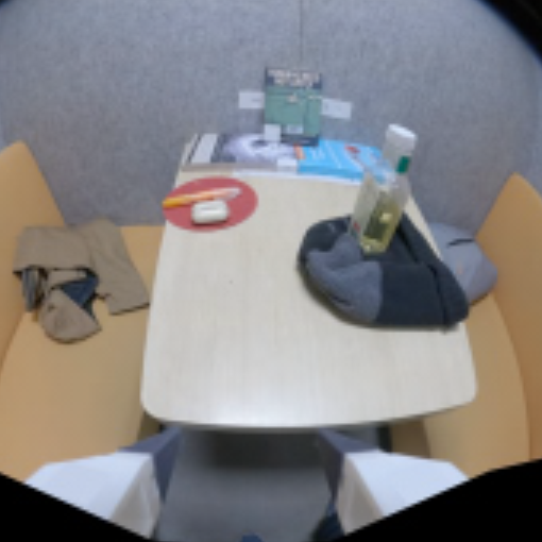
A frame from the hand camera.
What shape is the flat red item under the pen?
The flat red item is round.

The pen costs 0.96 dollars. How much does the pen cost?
The pen costs 0.96 dollars.

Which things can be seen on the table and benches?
There is a bottle, a dark knitted hat, a pen, a small white case, a round red mat, some books or magazines, a brown garment and a grey item on the right bench.

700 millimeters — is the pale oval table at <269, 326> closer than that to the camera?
yep

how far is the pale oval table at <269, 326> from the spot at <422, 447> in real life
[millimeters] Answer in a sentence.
The spot at <422, 447> and the pale oval table at <269, 326> sit about 585 millimeters from each other.

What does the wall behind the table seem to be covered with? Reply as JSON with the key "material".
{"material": "fabric or felt"}

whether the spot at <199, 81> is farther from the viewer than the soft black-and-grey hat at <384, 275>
yep

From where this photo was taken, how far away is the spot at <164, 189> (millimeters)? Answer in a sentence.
The z-distance from the camera to the spot at <164, 189> is 812 millimeters.

